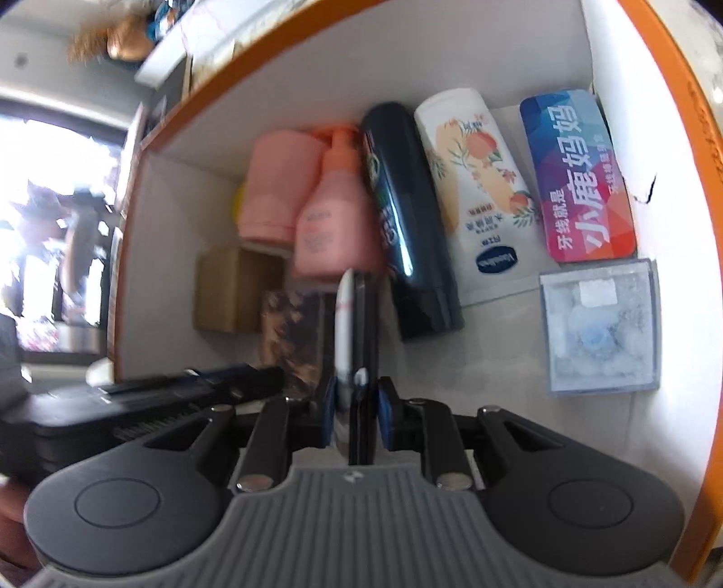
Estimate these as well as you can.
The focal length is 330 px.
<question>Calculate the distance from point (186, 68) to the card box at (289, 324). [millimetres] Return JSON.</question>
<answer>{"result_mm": 435}</answer>
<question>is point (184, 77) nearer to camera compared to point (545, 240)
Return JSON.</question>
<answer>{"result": false}</answer>
